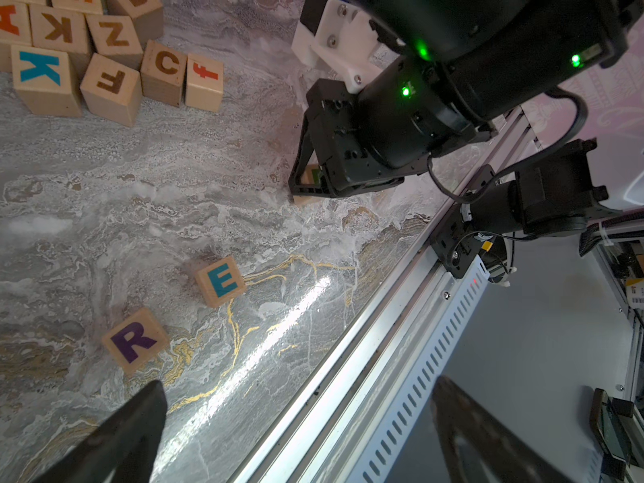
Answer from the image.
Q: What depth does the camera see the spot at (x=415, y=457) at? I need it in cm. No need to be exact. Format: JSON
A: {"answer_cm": 31}
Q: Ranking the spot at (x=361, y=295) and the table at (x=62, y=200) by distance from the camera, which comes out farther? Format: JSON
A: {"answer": "spot at (x=361, y=295)"}
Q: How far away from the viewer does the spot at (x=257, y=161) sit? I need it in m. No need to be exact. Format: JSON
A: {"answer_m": 0.27}
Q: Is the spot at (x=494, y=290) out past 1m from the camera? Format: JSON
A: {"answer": false}
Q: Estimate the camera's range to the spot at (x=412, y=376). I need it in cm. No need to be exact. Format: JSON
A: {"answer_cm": 32}
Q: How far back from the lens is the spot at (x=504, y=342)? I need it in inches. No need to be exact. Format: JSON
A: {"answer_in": 17}
